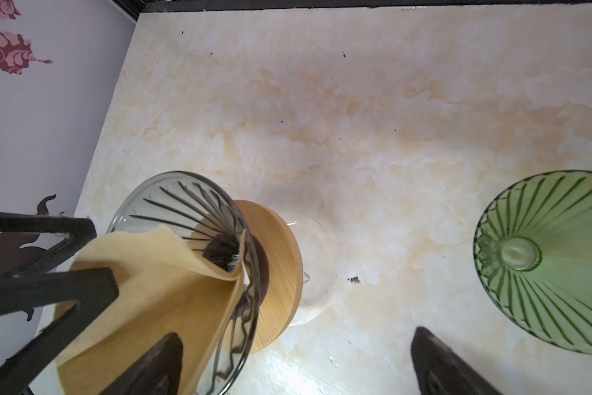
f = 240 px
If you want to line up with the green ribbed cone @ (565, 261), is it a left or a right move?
I'm going with right.

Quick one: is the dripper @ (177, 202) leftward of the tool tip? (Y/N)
Y

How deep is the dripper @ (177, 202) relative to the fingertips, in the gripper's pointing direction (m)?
Approximately 0.065 m.

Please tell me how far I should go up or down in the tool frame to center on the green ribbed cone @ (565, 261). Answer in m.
Shift 0.034 m down.

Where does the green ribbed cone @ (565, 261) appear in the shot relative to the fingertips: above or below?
In the shot, the green ribbed cone @ (565, 261) is above the fingertips.

